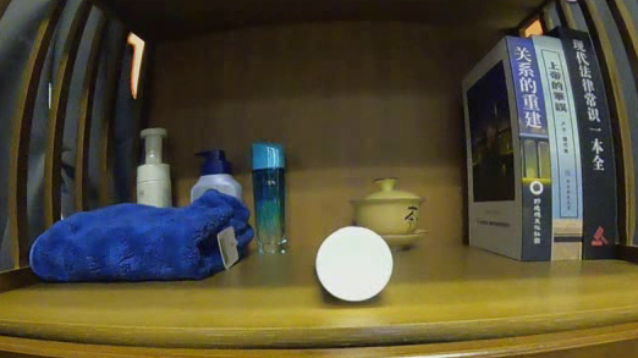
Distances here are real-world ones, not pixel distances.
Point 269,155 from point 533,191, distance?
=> 30.9 centimetres
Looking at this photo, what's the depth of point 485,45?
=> 54.4 centimetres
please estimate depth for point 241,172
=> 54.5 centimetres
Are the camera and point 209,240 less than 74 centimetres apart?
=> Yes
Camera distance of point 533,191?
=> 32.1 centimetres
